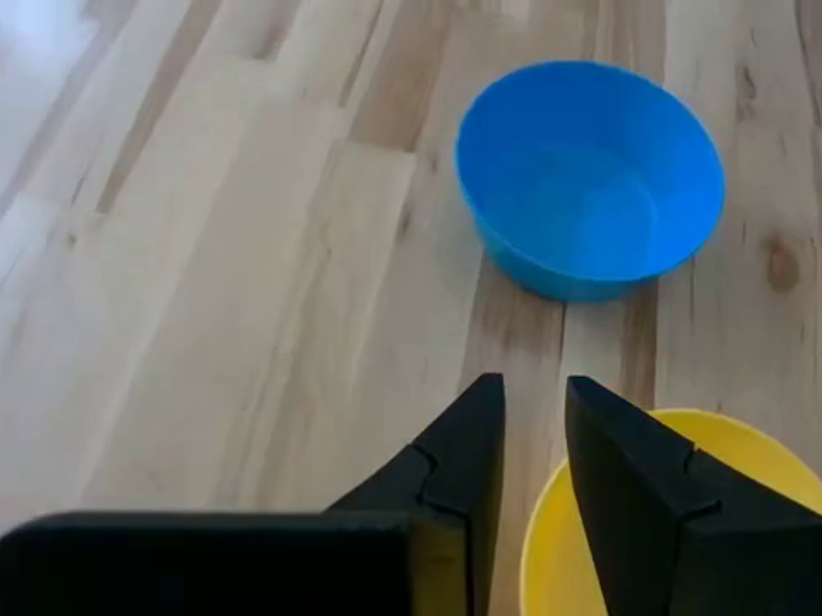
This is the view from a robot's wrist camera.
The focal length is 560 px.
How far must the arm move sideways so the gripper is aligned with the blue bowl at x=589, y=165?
4.3 cm to the right
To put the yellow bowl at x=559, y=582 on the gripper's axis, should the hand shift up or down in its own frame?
down
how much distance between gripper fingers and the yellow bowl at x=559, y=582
13.6 cm
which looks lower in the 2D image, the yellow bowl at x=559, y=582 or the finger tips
the yellow bowl at x=559, y=582
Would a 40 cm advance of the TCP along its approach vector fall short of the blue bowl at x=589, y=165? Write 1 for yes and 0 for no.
0
